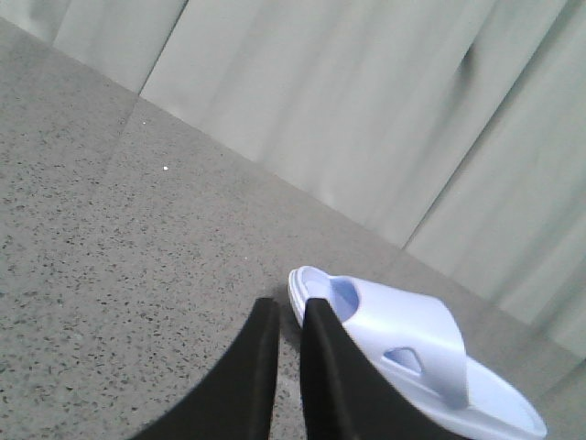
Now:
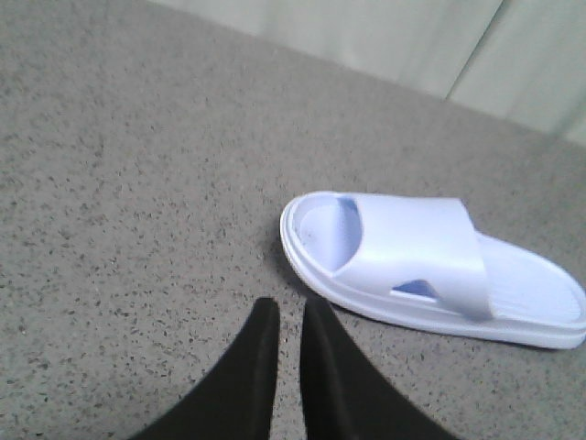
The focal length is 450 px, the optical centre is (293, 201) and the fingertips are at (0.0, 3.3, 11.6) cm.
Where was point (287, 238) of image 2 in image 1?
[296, 288]
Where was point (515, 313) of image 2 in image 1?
[485, 410]
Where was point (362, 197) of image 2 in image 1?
[357, 279]
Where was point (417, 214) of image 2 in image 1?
[404, 300]
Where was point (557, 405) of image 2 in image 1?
out of view
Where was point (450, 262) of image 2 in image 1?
[435, 338]
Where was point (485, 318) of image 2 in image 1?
[461, 404]
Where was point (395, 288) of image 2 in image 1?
[386, 353]
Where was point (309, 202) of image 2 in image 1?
[310, 273]
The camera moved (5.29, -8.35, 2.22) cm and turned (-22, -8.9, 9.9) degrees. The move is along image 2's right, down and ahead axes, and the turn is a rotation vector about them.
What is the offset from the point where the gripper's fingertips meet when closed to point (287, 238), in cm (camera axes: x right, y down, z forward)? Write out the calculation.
Match in image 1: (296, 288)
Lens distortion: small
With the camera's turn undone = (296, 288) rotated by (22, 8.9, -9.9) degrees = (367, 105)
Shift in y = 105 - 238 = -133 px
Pixels from centre = 105 - 201 = -96 px
Depth = (focal length · move down - pixels from centre · move ahead) / shift = (450 · (-8.35) - (-96) · 2.22) / (-133) = (-3757.5 - (-213.12)) / (-133) = -3544.38 / (-133) = 26.6 cm
Right of the camera = (x - centre x) · depth / focal length = (287 - 293) · 26.6 / 450 = -0.4 cm
Down from the camera = (y - centre y) · depth / focal length = (238 - 201) · 26.6 / 450 = 2.2 cm
From the fingertips = (right, down, depth) - fingertips = (-0.4, 2.2, 26.6) - (0.0, 3.3, 11.6) = (-0.4, -1.1, 15.0) cm
Between the fingers? no
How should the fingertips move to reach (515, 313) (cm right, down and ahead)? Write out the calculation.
Match in image 1: (485, 410)
Lens distortion: small
With the camera's turn undone = (485, 410) rotated by (22, 8.9, -9.9) degrees = (573, 192)
Shift in y = 192 - 313 = -121 px
Pixels from centre = 192 - 201 = -9 px
Depth = (focal length · move down - pixels from centre · move ahead) / shift = (450 · (-8.35) - (-9) · 2.22) / (-121) = (-3757.5 - (-19.98)) / (-121) = -3737.52 / (-121) = 30.9 cm
Right of the camera ≈ 15.1 cm
Down from the camera ≈ 7.5 cm
From the fingertips = (right, down, depth) - fingertips = (15.1, 7.5, 30.9) - (0.0, 3.3, 11.6) = (15.1, 4.2, 19.3) cm
Between the fingers? no
